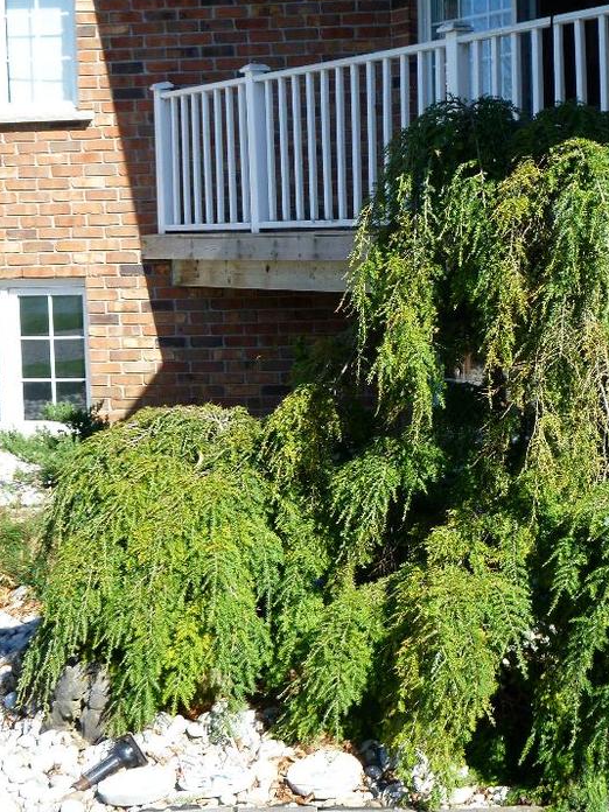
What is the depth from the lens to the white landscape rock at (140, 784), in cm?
419.5
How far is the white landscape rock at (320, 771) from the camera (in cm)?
415.6
